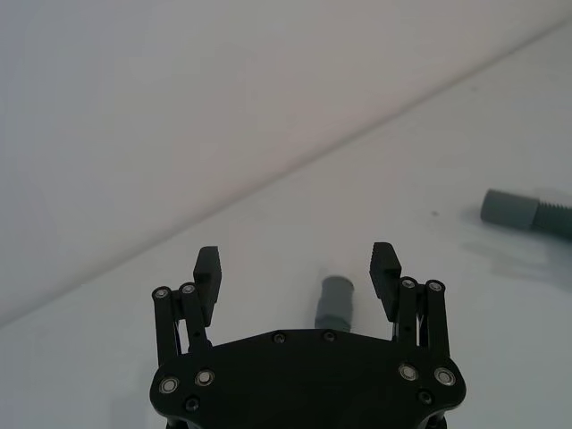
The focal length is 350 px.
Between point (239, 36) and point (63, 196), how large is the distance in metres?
0.244

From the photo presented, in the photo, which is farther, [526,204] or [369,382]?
[526,204]

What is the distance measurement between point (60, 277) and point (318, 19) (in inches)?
16.47

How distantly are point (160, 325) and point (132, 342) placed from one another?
19.6 cm

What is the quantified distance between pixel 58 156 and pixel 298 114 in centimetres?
28.0

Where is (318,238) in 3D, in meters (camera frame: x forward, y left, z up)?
(0.352, -0.033, -0.022)

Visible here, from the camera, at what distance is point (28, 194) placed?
1.071 ft

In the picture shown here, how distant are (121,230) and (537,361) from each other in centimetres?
40.4

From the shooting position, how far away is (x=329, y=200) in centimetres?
39.3

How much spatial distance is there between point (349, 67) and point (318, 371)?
1.485 feet

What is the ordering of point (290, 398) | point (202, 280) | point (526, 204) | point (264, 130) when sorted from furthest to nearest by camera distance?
1. point (264, 130)
2. point (526, 204)
3. point (202, 280)
4. point (290, 398)

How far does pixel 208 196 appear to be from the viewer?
45.1 cm

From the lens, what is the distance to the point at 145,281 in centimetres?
34.7

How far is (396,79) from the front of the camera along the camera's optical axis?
532 millimetres

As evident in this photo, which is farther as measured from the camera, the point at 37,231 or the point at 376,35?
the point at 376,35

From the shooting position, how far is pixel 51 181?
0.333 metres

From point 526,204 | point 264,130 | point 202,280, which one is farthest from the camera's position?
point 264,130

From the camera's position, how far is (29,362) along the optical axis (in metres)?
0.294

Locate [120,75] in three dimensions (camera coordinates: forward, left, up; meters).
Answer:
(0.323, 0.153, 0.130)

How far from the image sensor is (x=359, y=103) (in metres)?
0.516

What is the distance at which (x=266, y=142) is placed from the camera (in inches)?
18.15

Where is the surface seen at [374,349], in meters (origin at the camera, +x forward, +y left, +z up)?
(0.105, -0.027, -0.040)

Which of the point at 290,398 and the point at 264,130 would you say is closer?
the point at 290,398
